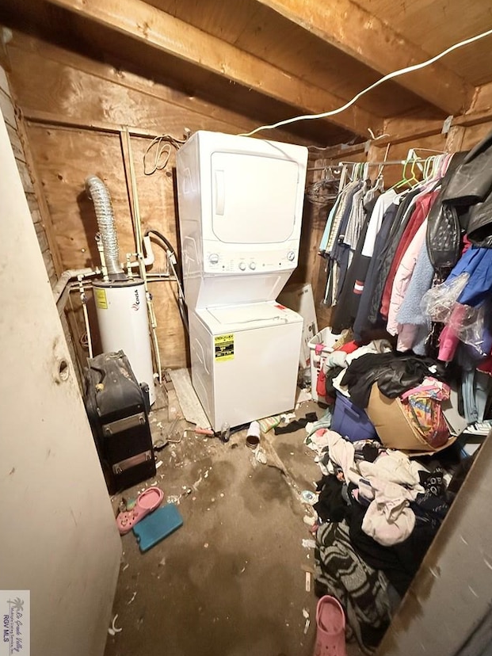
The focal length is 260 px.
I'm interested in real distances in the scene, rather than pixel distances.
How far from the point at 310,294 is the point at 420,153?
1.33 m

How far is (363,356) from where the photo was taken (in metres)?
1.59

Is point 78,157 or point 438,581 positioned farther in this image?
point 78,157

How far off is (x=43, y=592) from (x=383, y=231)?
1.92 meters

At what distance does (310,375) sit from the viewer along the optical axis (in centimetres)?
224

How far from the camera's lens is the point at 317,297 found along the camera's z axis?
2.64 metres

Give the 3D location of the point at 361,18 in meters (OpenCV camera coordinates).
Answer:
(0.51, -1.37, 1.16)

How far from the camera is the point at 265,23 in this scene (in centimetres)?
125

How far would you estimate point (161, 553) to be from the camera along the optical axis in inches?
47.2

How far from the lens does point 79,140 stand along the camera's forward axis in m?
1.71

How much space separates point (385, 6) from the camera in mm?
1106

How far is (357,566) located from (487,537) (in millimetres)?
996

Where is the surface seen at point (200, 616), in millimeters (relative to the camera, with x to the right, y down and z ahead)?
(-184, 1158, 1018)

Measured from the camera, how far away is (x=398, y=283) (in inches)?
54.1

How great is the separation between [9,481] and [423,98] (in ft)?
7.65

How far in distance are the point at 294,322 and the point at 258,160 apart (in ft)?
3.16

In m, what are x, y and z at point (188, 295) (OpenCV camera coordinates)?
(-0.44, -0.25, 1.99)

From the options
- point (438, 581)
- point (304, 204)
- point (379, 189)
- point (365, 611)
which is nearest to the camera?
point (438, 581)

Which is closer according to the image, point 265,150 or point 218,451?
point 265,150

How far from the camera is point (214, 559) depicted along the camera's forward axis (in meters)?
1.18

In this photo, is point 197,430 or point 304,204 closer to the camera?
point 197,430

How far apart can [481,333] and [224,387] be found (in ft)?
4.32

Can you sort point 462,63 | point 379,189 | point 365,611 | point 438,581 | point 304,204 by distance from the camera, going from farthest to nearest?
point 304,204 → point 379,189 → point 462,63 → point 365,611 → point 438,581
